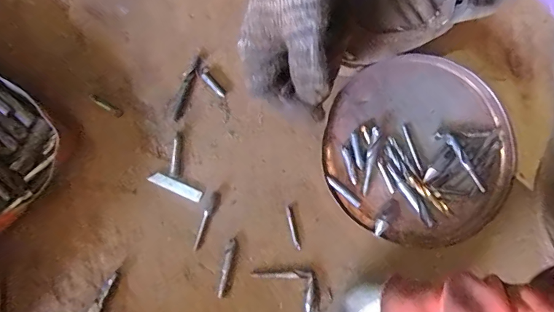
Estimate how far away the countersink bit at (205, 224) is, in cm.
42.9
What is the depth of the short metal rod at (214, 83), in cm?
46.0
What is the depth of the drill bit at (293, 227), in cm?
43.2
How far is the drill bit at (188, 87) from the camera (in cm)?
45.8
